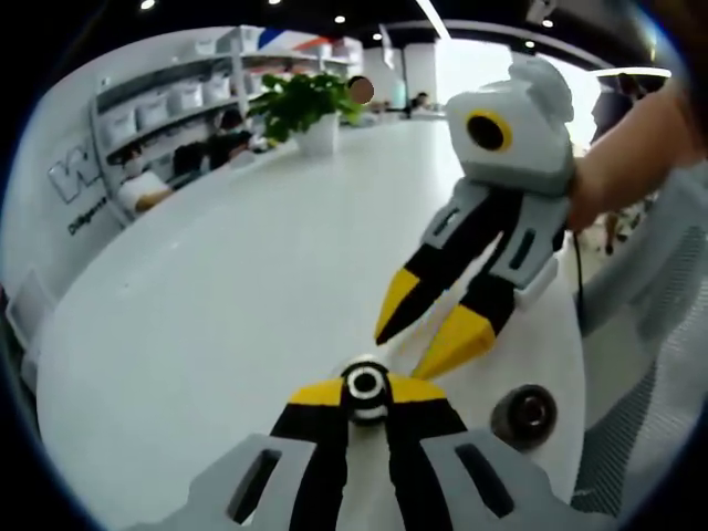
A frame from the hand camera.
The spot at pixel 197,106 sits 125 centimetres from the camera.
Along the camera's viewing axis, the spot at pixel 291,279 is 22 centimetres out.
The camera's distance to the spot at pixel 471,412 comes out to 11 centimetres.
